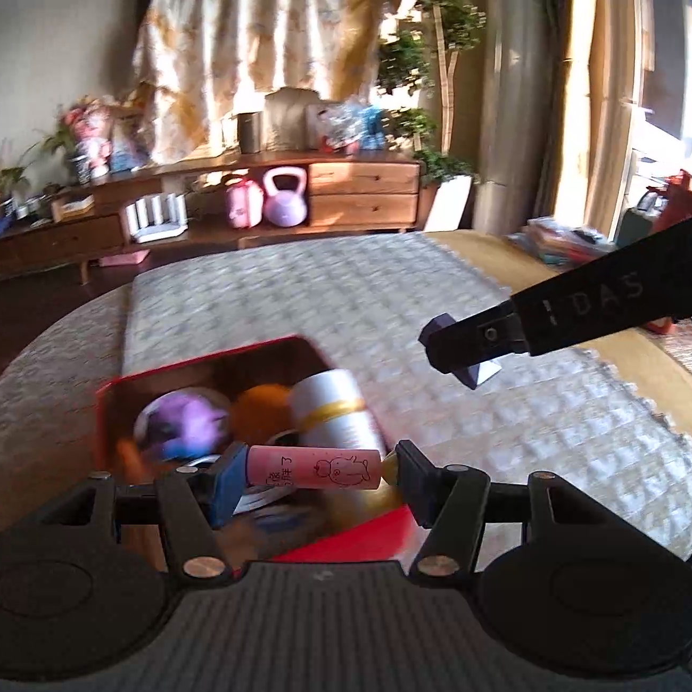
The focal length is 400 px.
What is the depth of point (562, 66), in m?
1.202
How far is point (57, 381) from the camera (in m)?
0.383
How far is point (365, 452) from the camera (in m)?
0.147
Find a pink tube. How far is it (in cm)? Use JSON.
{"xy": [313, 469], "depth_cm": 14.2}
